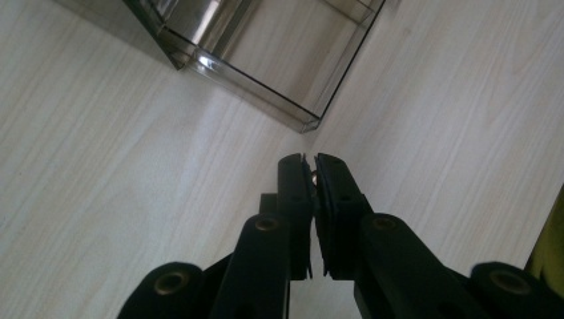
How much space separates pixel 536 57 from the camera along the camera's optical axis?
0.650ft

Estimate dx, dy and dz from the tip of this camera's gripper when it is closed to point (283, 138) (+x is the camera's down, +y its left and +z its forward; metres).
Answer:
(-0.019, 0.009, 0.063)

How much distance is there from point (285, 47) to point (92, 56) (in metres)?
0.110

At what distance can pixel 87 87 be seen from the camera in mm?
160

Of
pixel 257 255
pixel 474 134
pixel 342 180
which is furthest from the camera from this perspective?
pixel 474 134

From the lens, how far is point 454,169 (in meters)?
0.190

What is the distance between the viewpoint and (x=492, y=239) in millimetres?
194

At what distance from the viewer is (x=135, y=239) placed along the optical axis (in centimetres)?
16.4

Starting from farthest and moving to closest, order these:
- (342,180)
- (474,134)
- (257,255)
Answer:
(474,134) > (342,180) > (257,255)

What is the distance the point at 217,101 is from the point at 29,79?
0.331ft

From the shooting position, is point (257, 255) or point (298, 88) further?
point (298, 88)

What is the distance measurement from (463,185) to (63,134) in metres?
0.247

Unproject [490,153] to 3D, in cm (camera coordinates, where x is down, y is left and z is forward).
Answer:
(-0.4, -14.2, 19.4)

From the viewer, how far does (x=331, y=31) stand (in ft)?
0.588

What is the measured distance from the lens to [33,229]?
15.7cm

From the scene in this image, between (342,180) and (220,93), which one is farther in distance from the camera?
(220,93)

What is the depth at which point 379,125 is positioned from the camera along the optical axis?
7.21 inches

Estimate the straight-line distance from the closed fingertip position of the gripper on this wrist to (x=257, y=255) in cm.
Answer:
5.6

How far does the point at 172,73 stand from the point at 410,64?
0.488 ft

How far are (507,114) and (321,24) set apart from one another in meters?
0.142

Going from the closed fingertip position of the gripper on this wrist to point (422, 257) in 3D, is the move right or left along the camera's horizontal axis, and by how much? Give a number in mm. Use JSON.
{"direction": "right", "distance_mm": 19}

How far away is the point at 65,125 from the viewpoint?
0.519 ft

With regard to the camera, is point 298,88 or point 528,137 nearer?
point 298,88

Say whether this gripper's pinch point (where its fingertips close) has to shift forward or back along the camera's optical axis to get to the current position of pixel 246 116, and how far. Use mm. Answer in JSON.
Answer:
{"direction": "forward", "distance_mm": 60}

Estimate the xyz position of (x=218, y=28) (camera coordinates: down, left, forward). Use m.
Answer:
(-0.077, 0.037, 0.170)

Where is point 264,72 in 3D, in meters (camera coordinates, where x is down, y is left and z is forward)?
(-0.052, 0.010, 0.173)

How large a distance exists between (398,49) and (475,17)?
2.40 inches
